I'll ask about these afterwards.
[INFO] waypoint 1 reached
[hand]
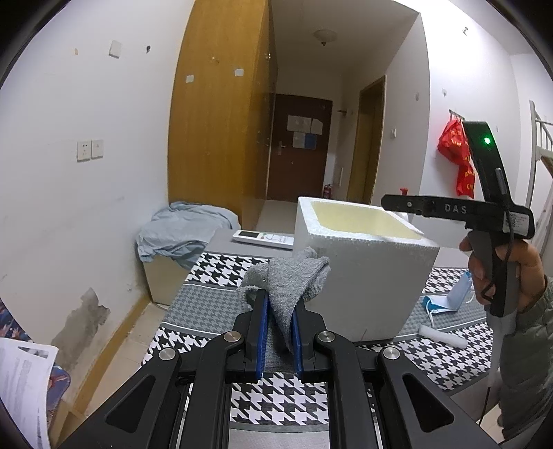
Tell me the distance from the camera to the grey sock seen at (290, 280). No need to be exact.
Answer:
Around 11 cm.
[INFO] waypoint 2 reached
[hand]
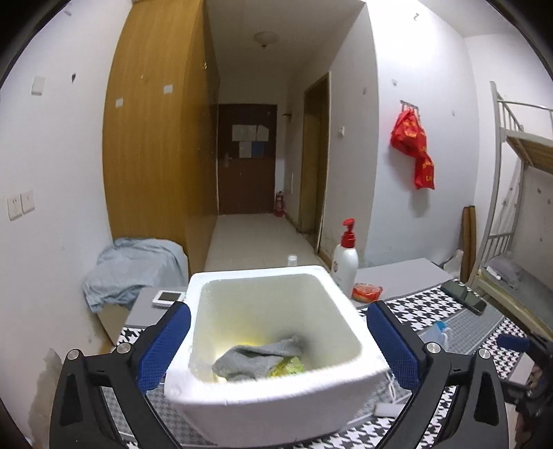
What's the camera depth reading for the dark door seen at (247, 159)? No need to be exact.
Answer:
About 359 cm.
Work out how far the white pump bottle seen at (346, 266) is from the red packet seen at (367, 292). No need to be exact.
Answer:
About 14 cm apart.
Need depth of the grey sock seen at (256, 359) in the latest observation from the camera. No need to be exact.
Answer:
About 23 cm from the camera.
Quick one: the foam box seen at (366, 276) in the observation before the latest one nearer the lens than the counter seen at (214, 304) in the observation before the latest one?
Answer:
Yes
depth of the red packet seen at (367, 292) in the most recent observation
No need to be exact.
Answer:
Somewhere near 46 cm.
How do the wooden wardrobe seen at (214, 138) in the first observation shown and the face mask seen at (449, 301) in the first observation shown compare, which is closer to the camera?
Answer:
That's the face mask.
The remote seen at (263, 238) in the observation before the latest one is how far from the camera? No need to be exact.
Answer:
55 cm from the camera.
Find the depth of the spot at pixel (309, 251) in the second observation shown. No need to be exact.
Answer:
Looks like 252 cm.
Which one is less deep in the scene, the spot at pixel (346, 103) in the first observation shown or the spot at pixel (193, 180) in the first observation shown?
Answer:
The spot at pixel (193, 180) in the first observation shown, I think.
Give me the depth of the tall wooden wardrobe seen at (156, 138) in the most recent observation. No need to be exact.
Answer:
It's about 104 cm away.
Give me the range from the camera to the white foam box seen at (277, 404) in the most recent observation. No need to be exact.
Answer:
The depth is 12 cm.
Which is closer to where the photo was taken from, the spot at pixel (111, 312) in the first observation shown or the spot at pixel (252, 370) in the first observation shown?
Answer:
the spot at pixel (252, 370) in the first observation shown
